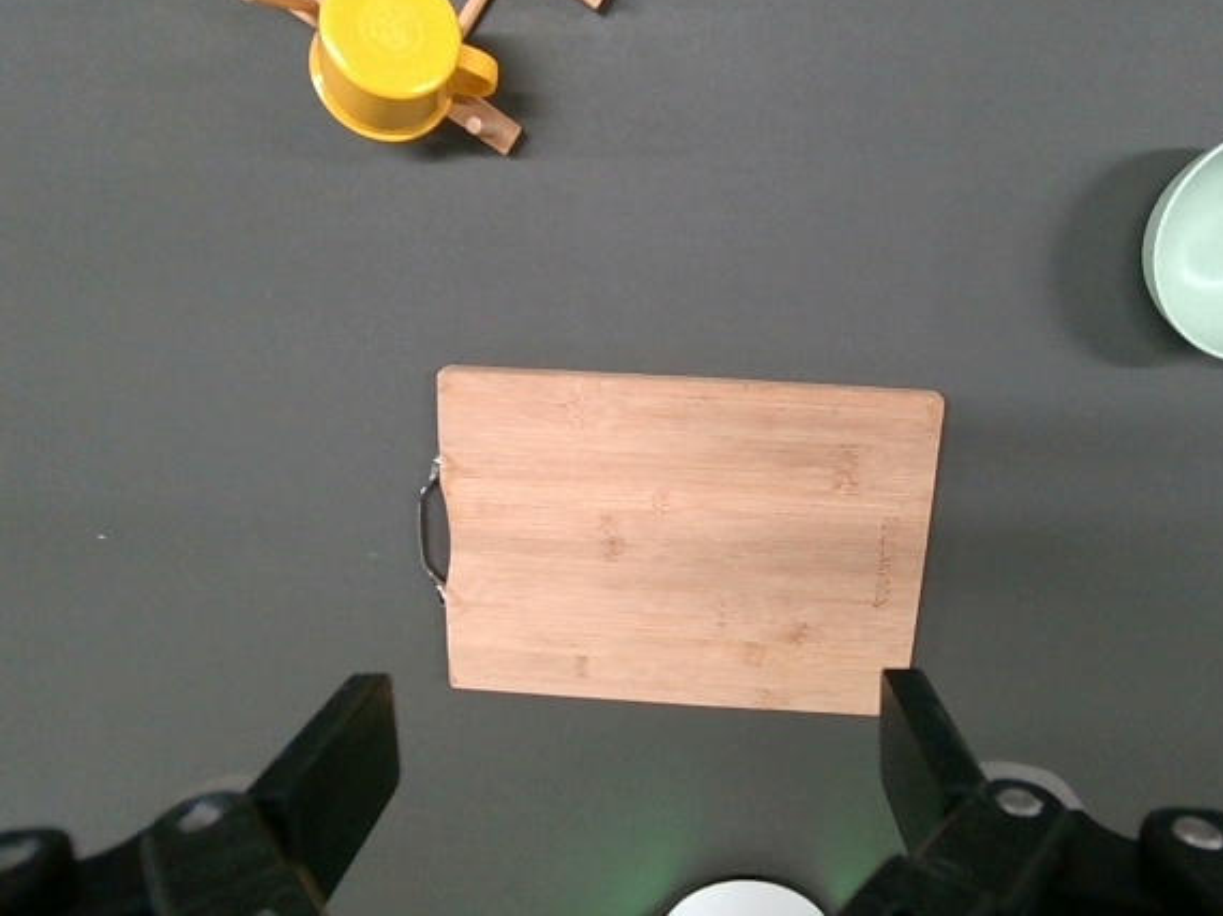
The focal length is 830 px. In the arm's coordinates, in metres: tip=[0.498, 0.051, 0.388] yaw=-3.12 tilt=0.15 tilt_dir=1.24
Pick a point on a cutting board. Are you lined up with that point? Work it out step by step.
Cutting board: at (687, 528)
Spot straight below the gripper: (709, 365)
Gap right in the picture ~ -0.016 m
Gap up in the picture ~ -0.111 m
Picture right, in the arm's axes = (cos(yaw), sin(yaw)) = (cos(-3.12), sin(-3.12)) = (-1.000, -0.022)
Picture up, in the arm's axes = (-sin(yaw), cos(yaw)) = (0.022, -1.000)
Move = gap right * picture right + gap up * picture up = -0.016 * (-1.000, -0.022) + (-0.111) * (0.022, -1.000) = (0.014, 0.111) m
Target = tip + move = (0.498, 0.051) + (0.014, 0.111) = (0.512, 0.162) m
Length of the move = sqrt(0.014**2 + 0.111**2) = 0.112 m
Lined up (within 0.02 m)? 0.112 >= 0.02, so no
